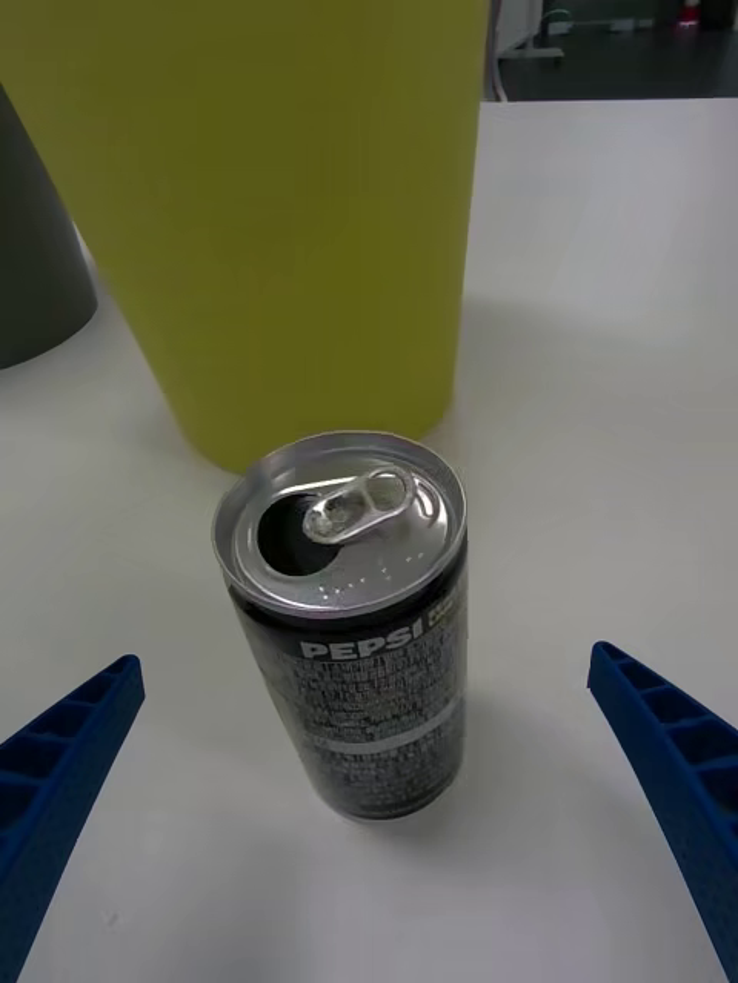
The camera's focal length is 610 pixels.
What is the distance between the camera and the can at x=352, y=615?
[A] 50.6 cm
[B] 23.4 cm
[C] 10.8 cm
[C]
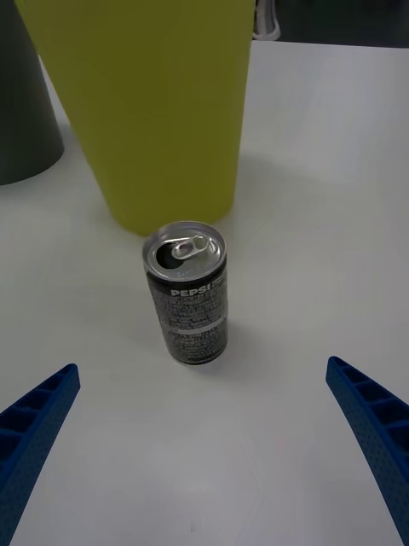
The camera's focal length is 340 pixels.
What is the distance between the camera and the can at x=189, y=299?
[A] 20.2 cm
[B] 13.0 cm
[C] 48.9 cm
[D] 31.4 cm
[A]
